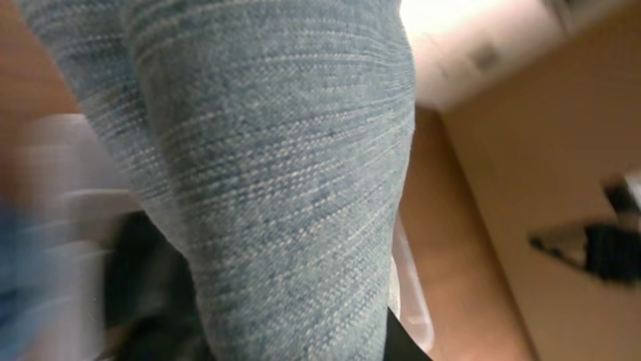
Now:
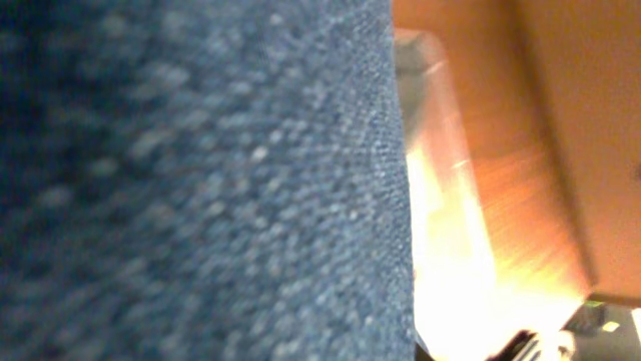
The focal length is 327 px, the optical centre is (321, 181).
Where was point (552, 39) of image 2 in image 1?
[474, 157]
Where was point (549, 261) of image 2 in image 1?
[496, 347]
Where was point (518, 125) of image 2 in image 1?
[455, 222]
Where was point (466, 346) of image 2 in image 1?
out of view
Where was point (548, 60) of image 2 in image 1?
[473, 172]
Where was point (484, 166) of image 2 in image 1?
[429, 254]
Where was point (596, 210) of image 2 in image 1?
[527, 298]
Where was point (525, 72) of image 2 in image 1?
[457, 181]
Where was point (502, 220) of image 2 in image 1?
[448, 302]
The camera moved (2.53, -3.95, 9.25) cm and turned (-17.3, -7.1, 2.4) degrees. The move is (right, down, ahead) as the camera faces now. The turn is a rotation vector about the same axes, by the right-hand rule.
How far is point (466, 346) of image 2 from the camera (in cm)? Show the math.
Match in image 1: out of view, so can't triangulate
Estimated depth ≈ 49.6 cm
